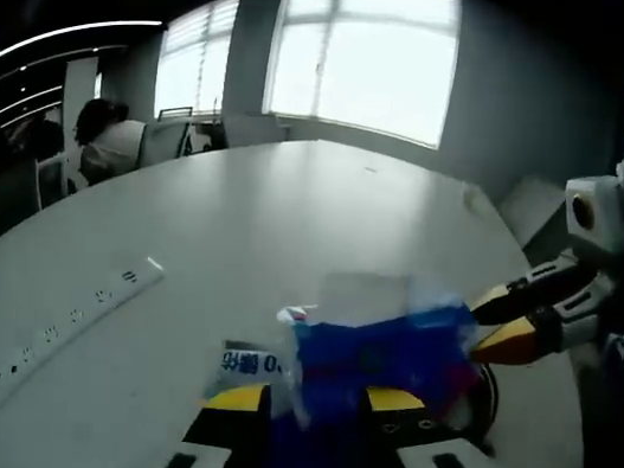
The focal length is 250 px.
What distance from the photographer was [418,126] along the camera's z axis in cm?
170.9

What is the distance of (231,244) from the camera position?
1.078 ft

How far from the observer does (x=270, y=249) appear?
0.326 metres

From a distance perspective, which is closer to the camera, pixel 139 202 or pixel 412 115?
pixel 139 202

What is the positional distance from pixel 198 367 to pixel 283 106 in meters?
2.454

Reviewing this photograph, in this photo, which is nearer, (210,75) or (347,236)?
(347,236)

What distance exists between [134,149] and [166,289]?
1.049 metres

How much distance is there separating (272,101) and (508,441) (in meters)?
2.655

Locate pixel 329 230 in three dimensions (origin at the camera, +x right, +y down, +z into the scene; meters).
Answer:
(0.027, -0.005, 0.382)

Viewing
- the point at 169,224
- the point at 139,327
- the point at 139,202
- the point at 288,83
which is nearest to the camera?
the point at 139,327

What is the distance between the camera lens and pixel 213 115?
255.5cm

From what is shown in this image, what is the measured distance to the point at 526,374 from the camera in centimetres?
16.0

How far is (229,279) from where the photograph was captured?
0.268 m

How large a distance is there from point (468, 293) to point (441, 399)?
20.7cm

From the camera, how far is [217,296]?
9.53 inches

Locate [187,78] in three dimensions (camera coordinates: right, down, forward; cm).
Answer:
(-162.9, -207.6, 252.2)

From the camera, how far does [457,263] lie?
0.338 m

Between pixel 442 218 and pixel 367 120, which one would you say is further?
pixel 367 120

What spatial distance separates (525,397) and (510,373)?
3.3 centimetres

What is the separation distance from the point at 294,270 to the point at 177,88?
11.976ft

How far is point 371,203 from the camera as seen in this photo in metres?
0.506

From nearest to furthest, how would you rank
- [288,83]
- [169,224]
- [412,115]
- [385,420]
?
[385,420]
[169,224]
[412,115]
[288,83]

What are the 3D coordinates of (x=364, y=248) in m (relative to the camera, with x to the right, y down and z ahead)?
(0.073, 0.019, 0.347)
